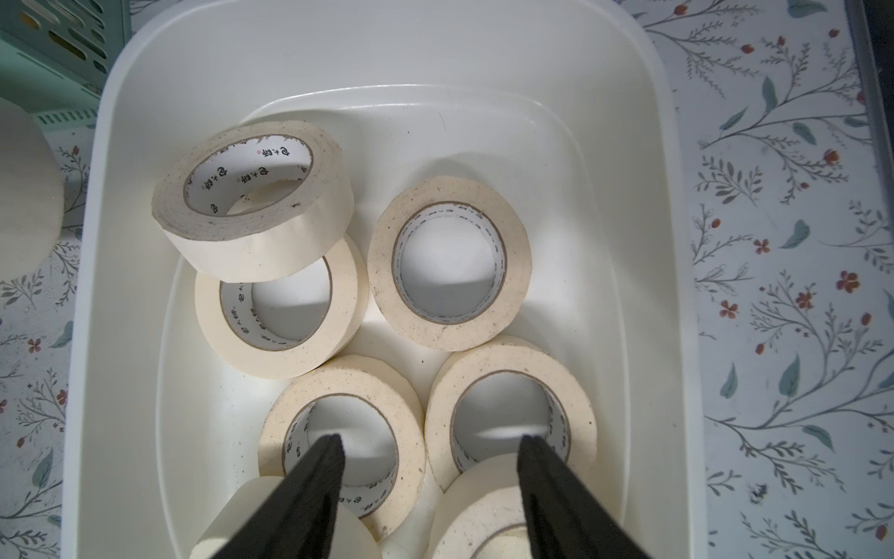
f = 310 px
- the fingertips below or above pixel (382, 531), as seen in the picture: Above
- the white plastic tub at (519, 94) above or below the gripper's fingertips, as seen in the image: Above
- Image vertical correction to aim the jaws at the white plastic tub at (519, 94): Up
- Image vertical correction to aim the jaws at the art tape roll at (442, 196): Up
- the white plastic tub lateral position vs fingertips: Right: 6.9 centimetres
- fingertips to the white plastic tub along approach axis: 24.1 centimetres
